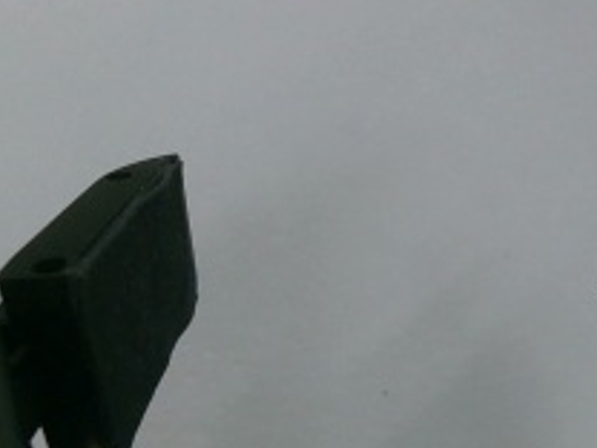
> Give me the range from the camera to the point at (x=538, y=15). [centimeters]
25.0 cm.
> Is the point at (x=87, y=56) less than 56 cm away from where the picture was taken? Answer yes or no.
Yes.
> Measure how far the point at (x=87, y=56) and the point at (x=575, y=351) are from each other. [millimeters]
228 mm.
